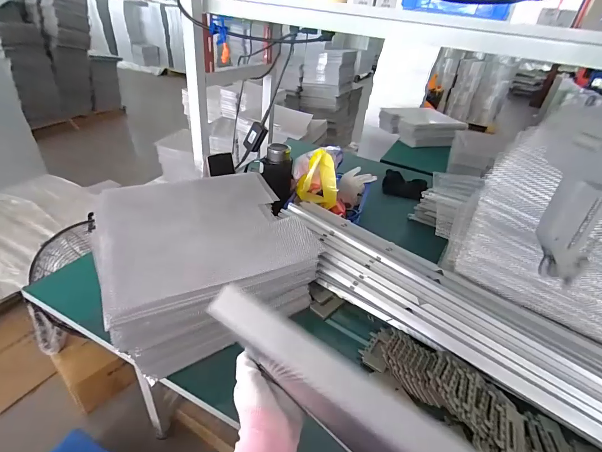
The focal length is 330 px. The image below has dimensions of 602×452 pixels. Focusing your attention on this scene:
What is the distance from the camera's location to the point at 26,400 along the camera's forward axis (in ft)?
3.935

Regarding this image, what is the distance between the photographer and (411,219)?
1.075 metres

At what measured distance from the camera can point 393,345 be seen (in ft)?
2.006

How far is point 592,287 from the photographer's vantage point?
1.538 ft

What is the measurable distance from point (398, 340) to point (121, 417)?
3.636 ft

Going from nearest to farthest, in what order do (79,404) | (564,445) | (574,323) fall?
(564,445)
(574,323)
(79,404)

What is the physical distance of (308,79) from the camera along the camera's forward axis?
2336mm

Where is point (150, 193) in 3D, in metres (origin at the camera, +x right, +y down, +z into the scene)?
(-0.263, -0.057, 0.568)

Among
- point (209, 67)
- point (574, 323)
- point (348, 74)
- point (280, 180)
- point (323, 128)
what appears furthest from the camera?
point (348, 74)

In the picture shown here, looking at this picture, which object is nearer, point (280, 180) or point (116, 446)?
point (280, 180)

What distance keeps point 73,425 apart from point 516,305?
4.526 feet

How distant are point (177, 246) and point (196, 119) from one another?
1.138 feet

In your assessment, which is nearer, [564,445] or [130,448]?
[564,445]

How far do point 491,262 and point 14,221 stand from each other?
223.0 centimetres

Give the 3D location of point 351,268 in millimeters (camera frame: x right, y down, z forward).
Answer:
(98, 83, 639)

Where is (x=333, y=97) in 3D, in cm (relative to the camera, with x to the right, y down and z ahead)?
(23.4, -93.1, 236.7)

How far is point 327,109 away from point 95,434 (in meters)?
2.223

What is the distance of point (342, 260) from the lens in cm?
64.5

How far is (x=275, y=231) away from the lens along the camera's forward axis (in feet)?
2.184

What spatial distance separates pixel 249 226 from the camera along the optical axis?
0.670 meters

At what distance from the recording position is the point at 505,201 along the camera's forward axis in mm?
487

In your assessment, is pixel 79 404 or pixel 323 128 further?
pixel 323 128

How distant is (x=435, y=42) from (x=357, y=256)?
1596 millimetres
